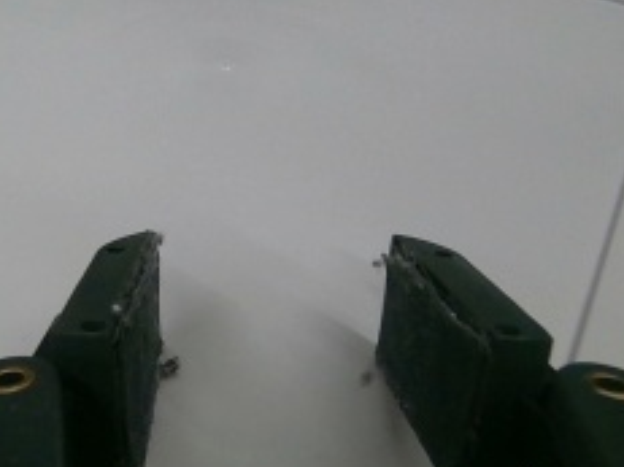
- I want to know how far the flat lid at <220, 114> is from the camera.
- 16.4 cm.
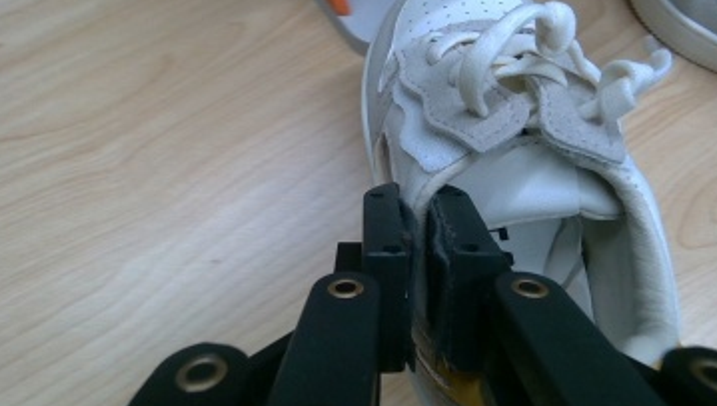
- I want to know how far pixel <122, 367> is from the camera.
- 18.0 cm.
